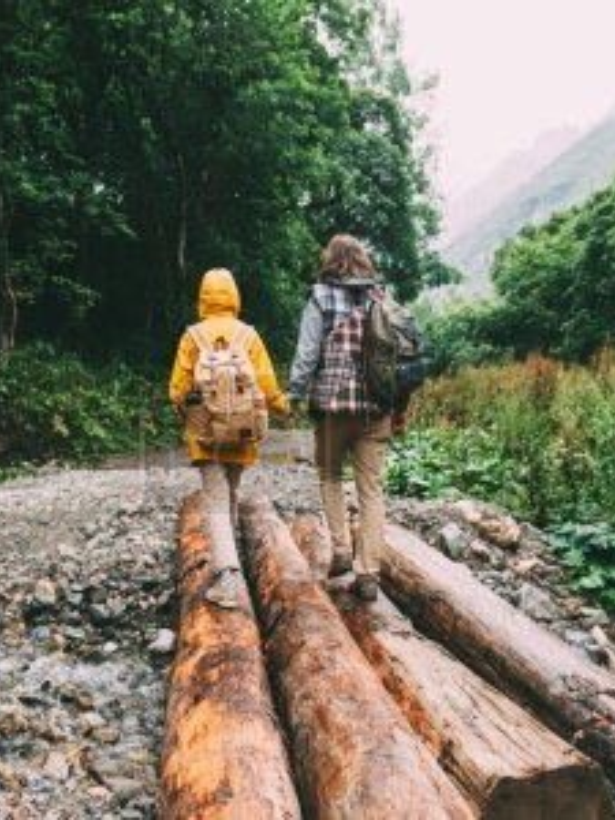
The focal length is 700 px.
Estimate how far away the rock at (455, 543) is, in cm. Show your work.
Edge pixels: (453, 521), (453, 559)
Real size ≈ 30.7 cm
Size in pixels = 559 - 521 = 38 px
Distance from the camera = focal length × real size / size in pixels = 700 × 30.7 / 38 = 565.5 cm
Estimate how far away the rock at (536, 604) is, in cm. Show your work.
Edge pixels: (517, 589), (558, 619)
Real size ≈ 35.3 cm
Size in pixels = √((558 - 517)² + (619 - 589)²) = 51 px
Distance from the camera = focal length × real size / size in pixels = 700 × 35.3 / 51 = 484.5 cm
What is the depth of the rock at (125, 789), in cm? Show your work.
Edge pixels: (106, 786), (144, 786)
Real size ≈ 15.8 cm
Size in pixels = 144 - 106 = 38 px
Distance from the camera = focal length × real size / size in pixels = 700 × 15.8 / 38 = 291.1 cm
